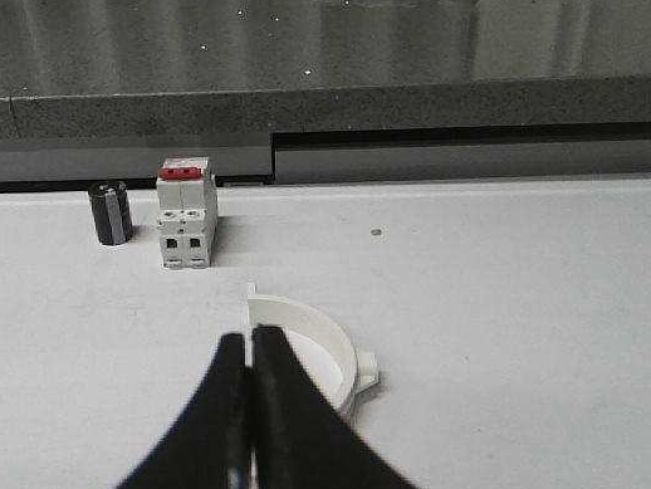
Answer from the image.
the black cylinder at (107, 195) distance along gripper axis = 36.1 cm
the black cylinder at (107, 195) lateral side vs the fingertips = left
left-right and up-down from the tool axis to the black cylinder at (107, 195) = left 11.3 cm, then down 9.0 cm
